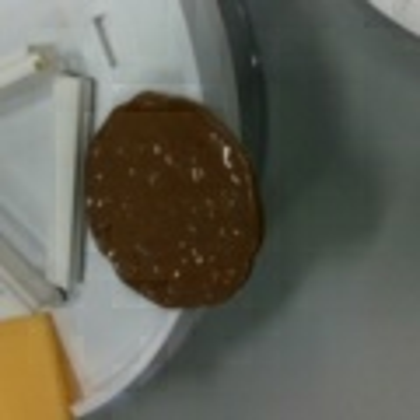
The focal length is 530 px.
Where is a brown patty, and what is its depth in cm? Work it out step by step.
Pixel: (173, 197)
Edge pixels: (175, 99), (175, 306)
Size in pixels = 306 − 99 = 207 px
Physical size ≈ 6.9 cm
Distance = focal length × physical size ÷ size in pixels = 530 × 6.9 ÷ 207 = 17.7 cm
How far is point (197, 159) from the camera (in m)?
0.16
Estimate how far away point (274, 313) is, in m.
0.28
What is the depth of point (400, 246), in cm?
24.8
